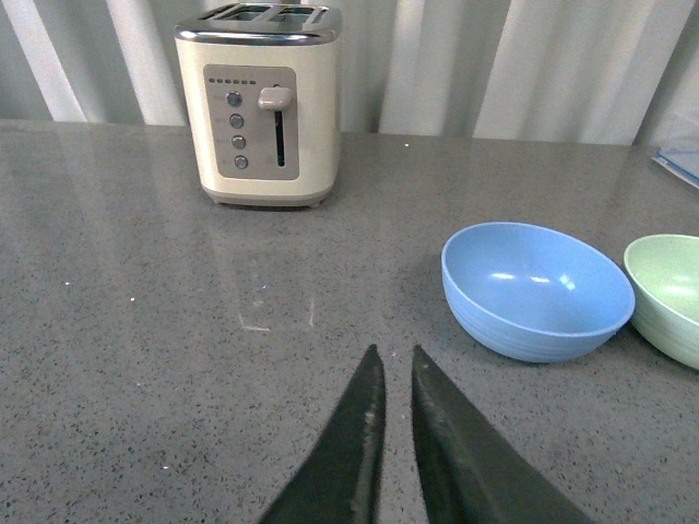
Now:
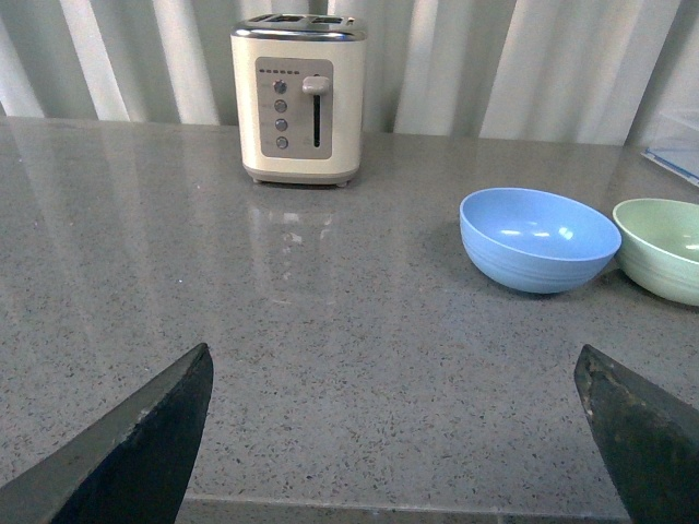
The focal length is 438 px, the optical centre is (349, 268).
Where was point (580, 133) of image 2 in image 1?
[585, 132]
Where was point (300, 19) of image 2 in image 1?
[265, 10]
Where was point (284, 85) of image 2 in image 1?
[239, 97]
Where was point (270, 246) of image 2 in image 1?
[222, 292]
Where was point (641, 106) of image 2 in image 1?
[652, 102]
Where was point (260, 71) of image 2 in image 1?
[210, 81]
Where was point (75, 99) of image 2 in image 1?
[26, 98]
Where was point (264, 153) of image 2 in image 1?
[222, 173]
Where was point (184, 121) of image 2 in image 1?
[147, 122]
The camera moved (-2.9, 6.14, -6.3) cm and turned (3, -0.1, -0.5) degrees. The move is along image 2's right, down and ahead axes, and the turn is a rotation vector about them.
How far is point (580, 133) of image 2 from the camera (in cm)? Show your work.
In image 1: (585, 132)
Lens distortion: small
With the camera's turn undone = (585, 132) rotated by (-3, 0.1, 0.5) degrees = (584, 159)
Parallax in y = 159 - 133 = 26 px
Pixels from centre = 159 - 268 = -109 px
Depth = (focal length * move down - pixels from centre * move ahead) / parallax = (438 * 6.14 - (-109) * (-6.3)) / 26 = (2689.32 - 686.7) / 26 = 2002.62 / 26 = 77.0 cm
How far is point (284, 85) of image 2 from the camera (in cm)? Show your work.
In image 1: (239, 97)
Lens distortion: small
With the camera's turn undone = (239, 97) rotated by (-3, 0.1, 0.5) degrees = (243, 122)
Parallax in x = 243 - 284 = -41 px
Pixels from centre = 243 - 349 = -106 px
Depth = (focal length * move right - pixels from centre * move ahead) / parallax = (438 * (-2.9) - (-106) * (-6.3)) / (-41) = (-1270.2 - 667.8) / (-41) = -1938 / (-41) = 47.3 cm
